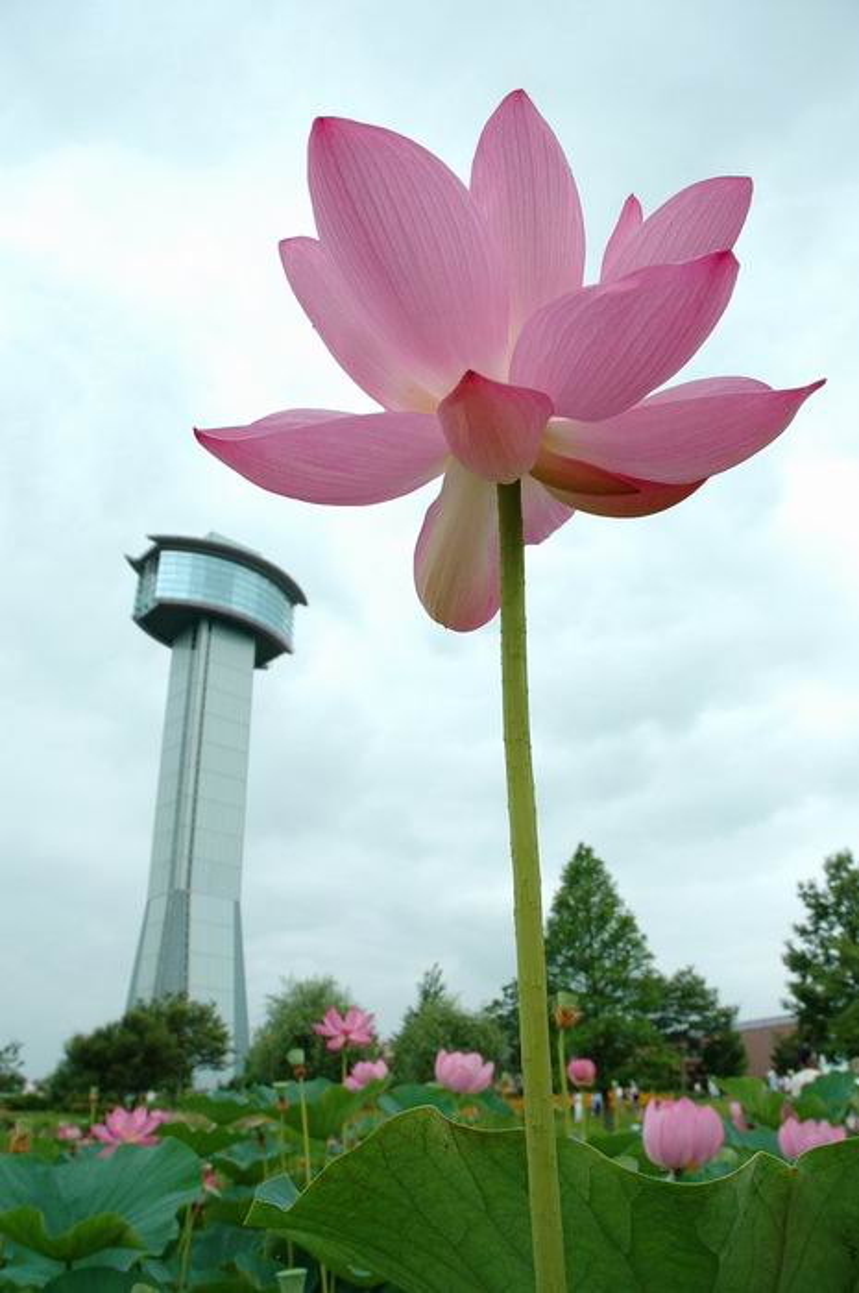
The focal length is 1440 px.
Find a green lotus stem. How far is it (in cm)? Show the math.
Pixel: (527, 902)
Opposite edges: (505, 486), (549, 1290)
Size in pixels = sqrt((549 - 505)**2 + (1290 - 486)**2) = 805 px
Real size ~ 28.7 cm
Distance = focal length * real size / size in pixels = 1440 * 28.7 / 805 = 51.3 cm
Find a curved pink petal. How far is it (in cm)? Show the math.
Pixel: (409, 250)
Opposite edges: (335, 120), (483, 372)
Size in pixels = sqrt((483 - 335)**2 + (372 - 120)**2) = 292 px
Real size ~ 11.2 cm
Distance = focal length * real size / size in pixels = 1440 * 11.2 / 292 = 55.2 cm
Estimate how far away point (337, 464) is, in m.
0.562
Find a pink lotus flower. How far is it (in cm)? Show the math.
Pixel: (507, 346)
Opposite edges: (313, 324), (817, 385)
Size in pixels = sqrt((817 - 313)**2 + (385 - 324)**2) = 508 px
Real size ~ 19.8 cm
Distance = focal length * real size / size in pixels = 1440 * 19.8 / 508 = 56.1 cm
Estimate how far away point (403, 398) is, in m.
0.583
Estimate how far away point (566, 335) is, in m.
0.536
